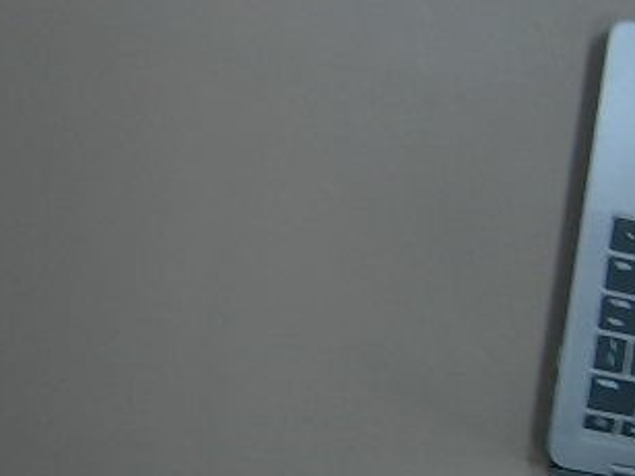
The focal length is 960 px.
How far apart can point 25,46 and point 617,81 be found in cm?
27.1

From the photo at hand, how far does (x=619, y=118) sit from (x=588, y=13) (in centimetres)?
5.3

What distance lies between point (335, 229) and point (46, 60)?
0.463ft

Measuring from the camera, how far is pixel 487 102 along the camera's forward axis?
0.458 meters

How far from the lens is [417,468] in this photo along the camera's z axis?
423mm

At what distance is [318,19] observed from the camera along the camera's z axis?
43.4 cm

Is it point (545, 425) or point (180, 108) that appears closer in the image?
point (180, 108)

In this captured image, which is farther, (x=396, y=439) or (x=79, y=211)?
(x=396, y=439)

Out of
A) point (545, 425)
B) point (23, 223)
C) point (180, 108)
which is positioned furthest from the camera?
point (545, 425)

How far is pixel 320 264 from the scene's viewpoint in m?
0.420

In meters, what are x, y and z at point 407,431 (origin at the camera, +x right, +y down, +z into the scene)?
(0.039, 0.085, 0.424)

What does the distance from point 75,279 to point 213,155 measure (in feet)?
0.260

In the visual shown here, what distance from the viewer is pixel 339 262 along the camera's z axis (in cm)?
42.3

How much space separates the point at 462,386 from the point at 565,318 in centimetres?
6.0

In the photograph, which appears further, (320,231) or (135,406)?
(320,231)

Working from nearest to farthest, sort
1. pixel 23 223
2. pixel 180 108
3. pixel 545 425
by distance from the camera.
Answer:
pixel 23 223, pixel 180 108, pixel 545 425

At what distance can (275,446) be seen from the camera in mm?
402

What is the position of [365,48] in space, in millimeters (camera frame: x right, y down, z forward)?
(21, -84, 440)

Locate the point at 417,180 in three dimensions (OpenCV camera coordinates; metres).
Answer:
(0.044, -0.025, 0.441)

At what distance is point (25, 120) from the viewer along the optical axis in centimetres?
38.3

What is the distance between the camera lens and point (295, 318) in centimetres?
41.3

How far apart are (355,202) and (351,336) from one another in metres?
0.059

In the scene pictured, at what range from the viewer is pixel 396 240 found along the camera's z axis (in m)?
0.433
